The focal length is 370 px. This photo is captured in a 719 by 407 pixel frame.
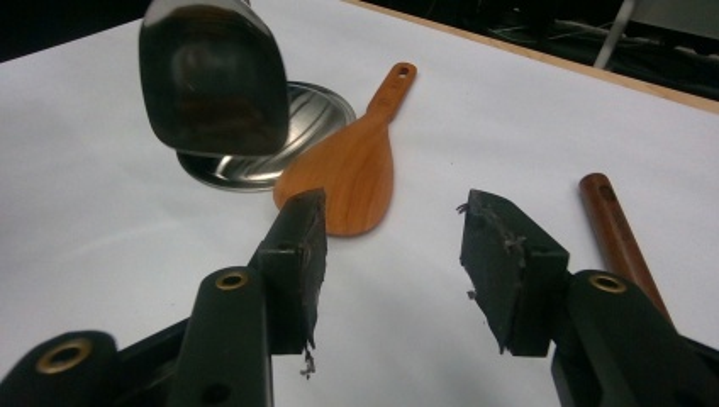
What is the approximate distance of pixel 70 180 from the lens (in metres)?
0.276

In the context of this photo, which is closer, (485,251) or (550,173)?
(485,251)

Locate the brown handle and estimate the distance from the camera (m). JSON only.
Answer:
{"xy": [614, 233], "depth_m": 0.209}

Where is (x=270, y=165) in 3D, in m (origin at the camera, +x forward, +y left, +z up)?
(0.275, 0.066, 0.028)

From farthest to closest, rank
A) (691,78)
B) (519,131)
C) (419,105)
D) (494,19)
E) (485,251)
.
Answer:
(494,19)
(691,78)
(419,105)
(519,131)
(485,251)

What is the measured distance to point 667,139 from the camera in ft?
0.946

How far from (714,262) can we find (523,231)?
0.220 m

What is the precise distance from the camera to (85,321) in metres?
0.199

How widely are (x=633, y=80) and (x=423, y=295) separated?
0.362m

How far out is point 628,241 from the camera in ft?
0.667

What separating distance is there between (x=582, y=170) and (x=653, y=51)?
1.825 m

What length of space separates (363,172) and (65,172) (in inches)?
9.11

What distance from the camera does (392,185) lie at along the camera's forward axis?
25.6cm

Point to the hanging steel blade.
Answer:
[211,77]

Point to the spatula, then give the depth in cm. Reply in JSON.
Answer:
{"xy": [348, 167], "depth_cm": 26.5}

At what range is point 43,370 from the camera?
0.052 metres

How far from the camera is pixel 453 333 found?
18.9cm

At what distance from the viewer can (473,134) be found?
298 mm

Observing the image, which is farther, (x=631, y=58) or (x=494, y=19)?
(x=494, y=19)

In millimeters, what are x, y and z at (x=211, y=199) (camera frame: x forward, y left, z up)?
(258, 104, 3)
